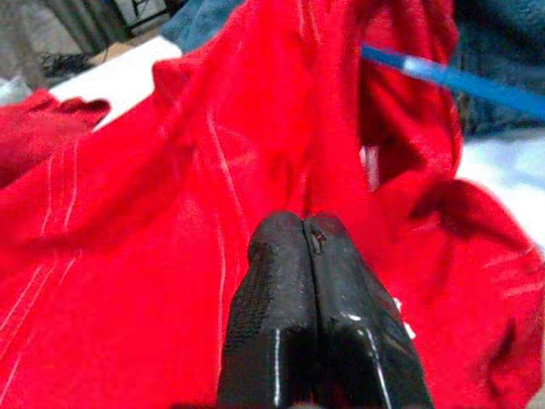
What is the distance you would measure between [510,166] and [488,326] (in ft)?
0.326

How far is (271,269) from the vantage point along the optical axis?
0.212ft

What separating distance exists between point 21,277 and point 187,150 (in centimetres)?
12.5

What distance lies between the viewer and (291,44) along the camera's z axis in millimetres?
174

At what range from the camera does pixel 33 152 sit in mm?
245

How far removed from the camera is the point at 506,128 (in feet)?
0.659

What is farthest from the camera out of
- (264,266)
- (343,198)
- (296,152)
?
(296,152)

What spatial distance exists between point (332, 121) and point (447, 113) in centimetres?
5.9

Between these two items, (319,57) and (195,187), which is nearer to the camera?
(319,57)

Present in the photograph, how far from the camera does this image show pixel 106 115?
39.4 cm

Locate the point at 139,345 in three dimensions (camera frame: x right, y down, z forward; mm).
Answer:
(-65, 67, 162)

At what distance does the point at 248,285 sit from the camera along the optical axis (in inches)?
2.52

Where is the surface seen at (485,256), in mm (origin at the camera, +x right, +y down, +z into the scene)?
(86, 22, 142)

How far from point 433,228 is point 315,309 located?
109mm

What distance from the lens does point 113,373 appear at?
154 millimetres

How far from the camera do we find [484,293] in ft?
0.439

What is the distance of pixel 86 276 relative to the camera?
196mm

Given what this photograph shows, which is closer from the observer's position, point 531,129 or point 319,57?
point 319,57

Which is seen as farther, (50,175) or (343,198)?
(50,175)

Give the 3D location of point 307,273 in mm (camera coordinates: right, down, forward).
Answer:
(6, 14, 67)

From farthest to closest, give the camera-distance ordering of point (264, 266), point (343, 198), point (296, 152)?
point (296, 152) → point (343, 198) → point (264, 266)

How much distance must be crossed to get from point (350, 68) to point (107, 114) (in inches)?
13.61

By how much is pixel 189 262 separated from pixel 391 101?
0.406ft
